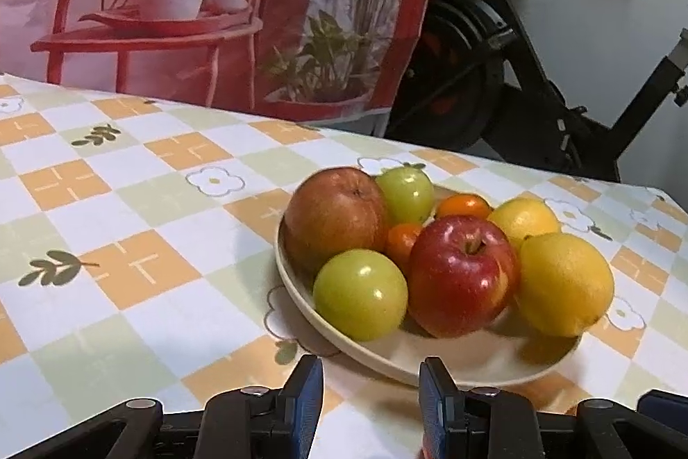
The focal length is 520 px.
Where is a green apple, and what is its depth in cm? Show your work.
Position in the image: (362, 294)
Endpoints: (327, 261), (399, 327)
Size in the image = √((399 − 327)² + (327 − 261)²) = 98 px
Real size ≈ 4.8 cm
Distance = focal length × real size / size in the image = 520 × 4.8 / 98 = 25.5 cm
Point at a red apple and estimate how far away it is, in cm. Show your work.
Position in the image: (462, 277)
Endpoints: (457, 215), (466, 334)
Size in the image = √((466 − 457)² + (334 − 215)²) = 119 px
Real size ≈ 6.4 cm
Distance = focal length × real size / size in the image = 520 × 6.4 / 119 = 28.0 cm
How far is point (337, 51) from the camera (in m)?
1.143
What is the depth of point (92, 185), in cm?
33.0
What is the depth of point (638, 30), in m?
1.229
